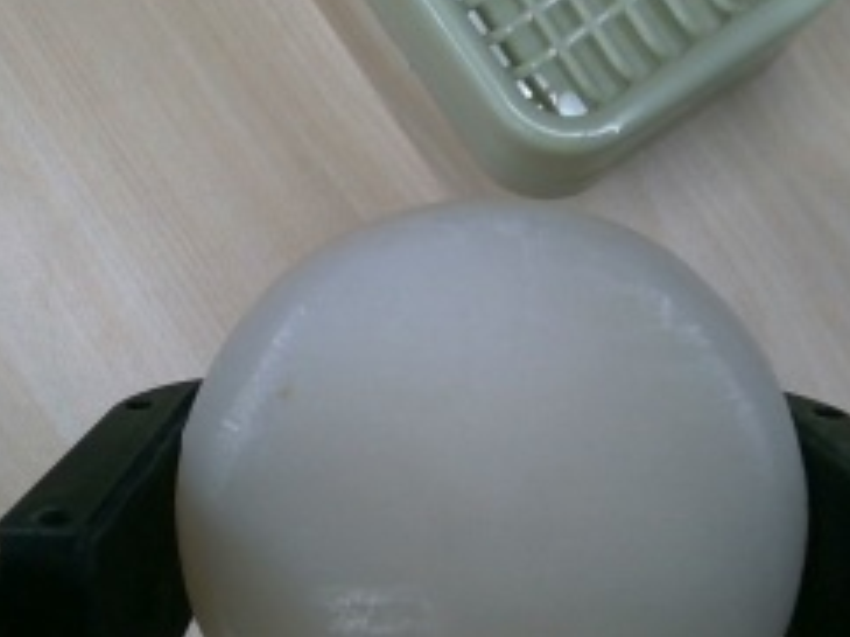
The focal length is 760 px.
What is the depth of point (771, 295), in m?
0.182
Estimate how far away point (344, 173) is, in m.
0.185
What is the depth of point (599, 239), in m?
0.075
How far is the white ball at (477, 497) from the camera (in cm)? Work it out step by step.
True size ≈ 6.3 cm
Endpoints: (180, 497), (802, 497)
Apparent size = 802 - 180 = 622 px
Depth = focal length · true size / apparent size = 760 · 6.3 / 622 = 7.7 cm
